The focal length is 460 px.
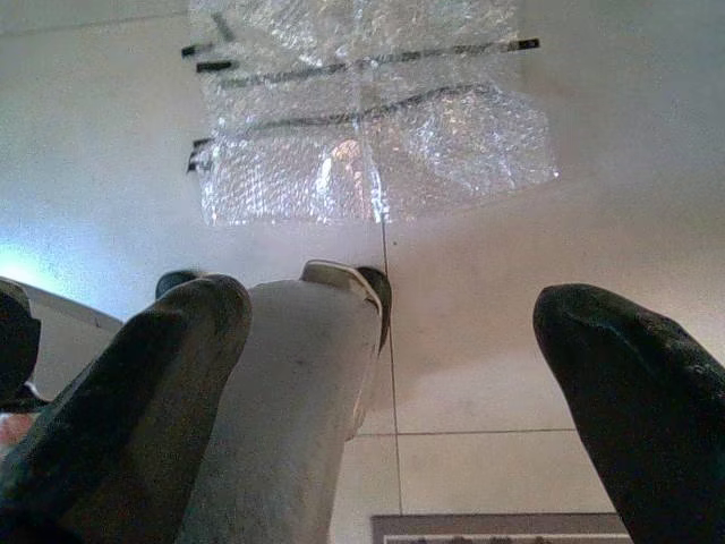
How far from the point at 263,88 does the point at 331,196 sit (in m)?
0.152

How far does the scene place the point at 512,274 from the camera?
572 mm

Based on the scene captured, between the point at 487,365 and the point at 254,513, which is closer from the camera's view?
the point at 254,513

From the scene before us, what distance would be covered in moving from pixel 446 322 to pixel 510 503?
0.262 metres

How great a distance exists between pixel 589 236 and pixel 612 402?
1.769 feet

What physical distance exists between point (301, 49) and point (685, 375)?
0.559 m

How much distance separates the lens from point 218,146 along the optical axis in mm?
574

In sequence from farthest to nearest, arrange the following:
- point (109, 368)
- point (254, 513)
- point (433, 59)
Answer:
1. point (433, 59)
2. point (254, 513)
3. point (109, 368)

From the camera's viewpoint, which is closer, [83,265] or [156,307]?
[156,307]

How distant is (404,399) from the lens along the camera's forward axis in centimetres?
61.6

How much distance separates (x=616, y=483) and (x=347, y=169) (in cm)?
50.3

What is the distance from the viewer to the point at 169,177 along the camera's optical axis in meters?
0.605

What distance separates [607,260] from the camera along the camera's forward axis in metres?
0.562

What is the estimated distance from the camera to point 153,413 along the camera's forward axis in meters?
0.062

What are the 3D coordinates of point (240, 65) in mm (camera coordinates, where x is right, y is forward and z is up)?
(-150, 557, 246)

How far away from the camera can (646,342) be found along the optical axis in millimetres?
69

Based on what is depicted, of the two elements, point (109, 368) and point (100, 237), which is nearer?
point (109, 368)

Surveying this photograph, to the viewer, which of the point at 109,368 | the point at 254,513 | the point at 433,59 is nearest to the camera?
the point at 109,368

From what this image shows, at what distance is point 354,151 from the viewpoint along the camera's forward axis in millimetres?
545

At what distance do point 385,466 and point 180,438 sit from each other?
617 mm

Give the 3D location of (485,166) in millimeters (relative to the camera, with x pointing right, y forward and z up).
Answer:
(142, 541, 120)

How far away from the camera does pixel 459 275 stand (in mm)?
580

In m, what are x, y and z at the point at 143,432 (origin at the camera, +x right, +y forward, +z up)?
(-0.029, 0.060, -0.022)
